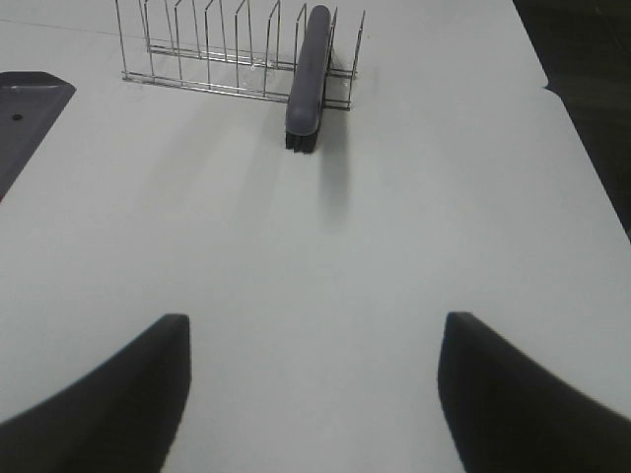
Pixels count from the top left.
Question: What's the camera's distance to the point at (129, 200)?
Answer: 503 mm

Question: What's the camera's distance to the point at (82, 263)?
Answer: 444 mm

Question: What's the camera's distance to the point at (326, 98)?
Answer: 668 mm

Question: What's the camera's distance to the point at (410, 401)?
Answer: 381 mm

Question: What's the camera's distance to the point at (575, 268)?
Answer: 490 mm

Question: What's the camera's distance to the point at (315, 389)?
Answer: 381 mm

